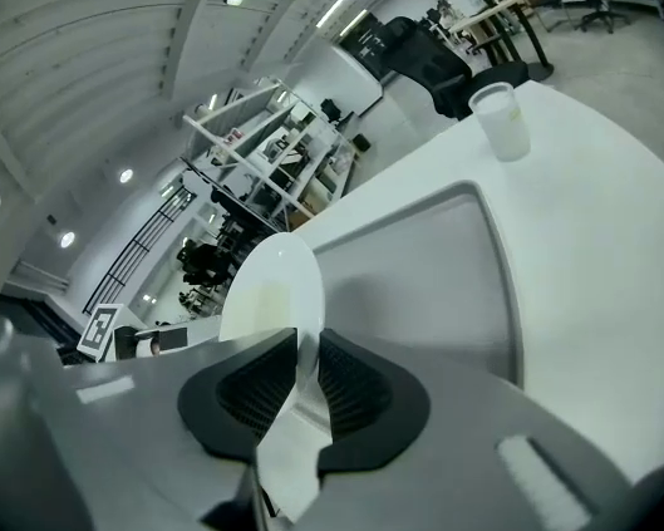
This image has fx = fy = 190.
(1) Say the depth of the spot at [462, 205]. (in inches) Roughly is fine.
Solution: approx. 5 in
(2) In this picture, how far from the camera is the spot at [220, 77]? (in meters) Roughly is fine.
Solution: approx. 1.47 m
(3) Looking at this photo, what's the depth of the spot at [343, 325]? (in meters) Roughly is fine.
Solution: approx. 0.17 m
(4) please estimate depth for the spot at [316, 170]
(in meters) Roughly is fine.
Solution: approx. 1.76 m
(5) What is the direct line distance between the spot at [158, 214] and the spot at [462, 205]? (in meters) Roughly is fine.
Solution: approx. 7.03 m
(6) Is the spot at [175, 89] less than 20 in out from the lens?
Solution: no
